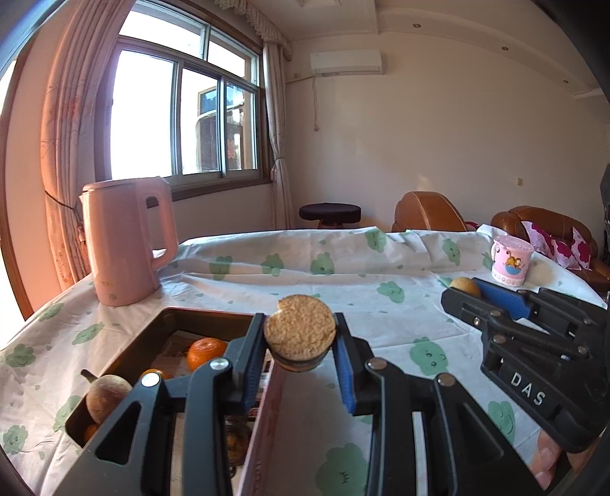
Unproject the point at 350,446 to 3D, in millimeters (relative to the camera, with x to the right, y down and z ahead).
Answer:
(39, 140, 133)

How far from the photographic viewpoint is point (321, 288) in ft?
1.23

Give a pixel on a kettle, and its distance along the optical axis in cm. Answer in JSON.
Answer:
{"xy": [122, 240], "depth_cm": 30.8}

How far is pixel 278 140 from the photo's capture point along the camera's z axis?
6.971ft

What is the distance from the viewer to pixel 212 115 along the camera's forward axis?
1.53m

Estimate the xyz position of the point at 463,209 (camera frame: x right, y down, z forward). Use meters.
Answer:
(1.815, -0.573, 2.058)

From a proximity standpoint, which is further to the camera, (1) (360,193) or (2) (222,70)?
(1) (360,193)

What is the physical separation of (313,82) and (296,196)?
4.610ft

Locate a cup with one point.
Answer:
(511, 265)

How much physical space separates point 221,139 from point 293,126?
105.9 cm

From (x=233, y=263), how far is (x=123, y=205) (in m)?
0.23

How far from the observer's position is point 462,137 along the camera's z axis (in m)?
1.79

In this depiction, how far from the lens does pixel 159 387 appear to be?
0.06 m

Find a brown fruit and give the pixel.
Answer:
[107, 397]

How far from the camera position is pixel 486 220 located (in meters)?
1.98

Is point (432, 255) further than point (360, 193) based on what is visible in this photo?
No

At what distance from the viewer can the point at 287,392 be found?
0.19 meters

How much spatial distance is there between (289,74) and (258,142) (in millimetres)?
1031

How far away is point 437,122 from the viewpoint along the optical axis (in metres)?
1.84

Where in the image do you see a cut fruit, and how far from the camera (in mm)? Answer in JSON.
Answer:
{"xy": [300, 334], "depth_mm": 98}

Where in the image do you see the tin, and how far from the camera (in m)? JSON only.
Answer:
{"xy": [198, 315], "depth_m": 0.243}

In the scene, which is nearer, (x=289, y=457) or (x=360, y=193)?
(x=289, y=457)
